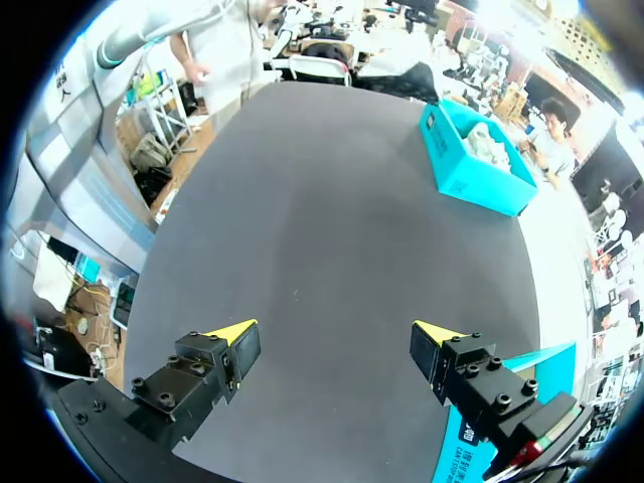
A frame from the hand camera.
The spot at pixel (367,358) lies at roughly 30 cm from the camera.
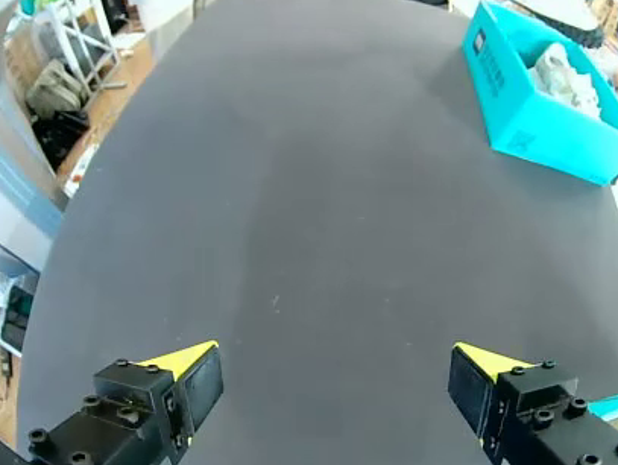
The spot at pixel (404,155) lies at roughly 44 cm from the camera.
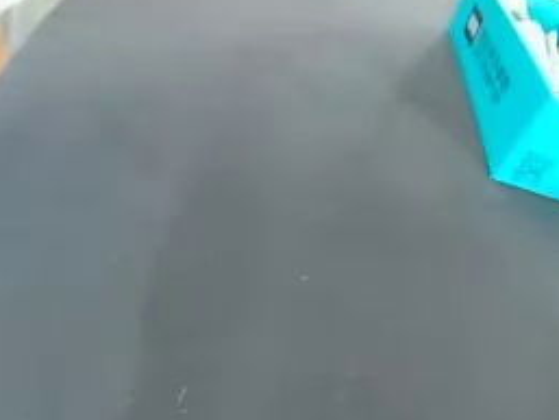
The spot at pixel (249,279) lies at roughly 38 cm from the camera.
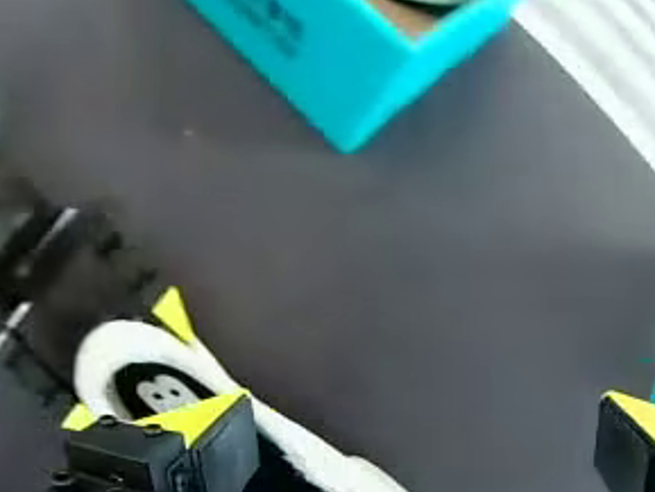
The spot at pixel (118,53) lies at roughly 38 cm from the camera.
